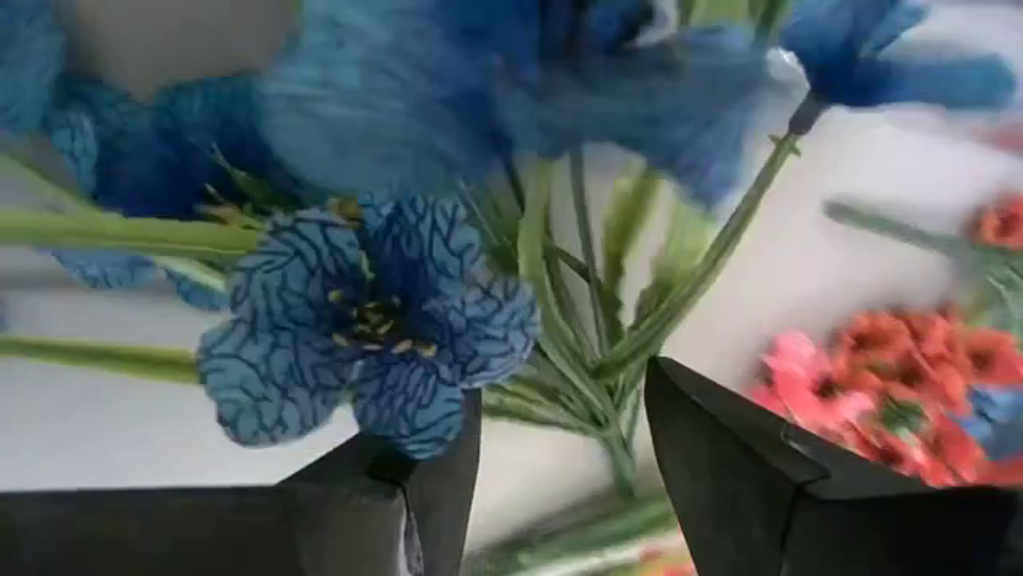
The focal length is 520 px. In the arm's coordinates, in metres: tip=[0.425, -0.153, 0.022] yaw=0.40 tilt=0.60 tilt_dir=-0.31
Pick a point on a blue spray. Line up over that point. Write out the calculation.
Blue spray: at (376, 327)
Spot straight below the gripper: (510, 311)
Offset right in the picture ≈ -0.035 m
Offset up in the picture ≈ 0.039 m (as if seen from straight overhead; perspective puts the point's pixel below the landing spot)
Picture right, in the arm's axes = (cos(yaw), sin(yaw)) = (cos(0.40), sin(0.40)) = (0.921, 0.389)
Picture up, in the arm's axes = (-sin(yaw), cos(yaw)) = (-0.389, 0.921)
Move = offset right · picture right + offset up · picture up = -0.035 · (0.921, 0.389) + 0.039 · (-0.389, 0.921) = (-0.047, 0.022) m
Target = tip + move = (0.425, -0.153) + (-0.047, 0.022) = (0.378, -0.131) m
Distance to move = √((-0.047)² + 0.022²) = 0.052 m
Lined up already (within 0.02 m)? 0.052 ≥ 0.02, so no
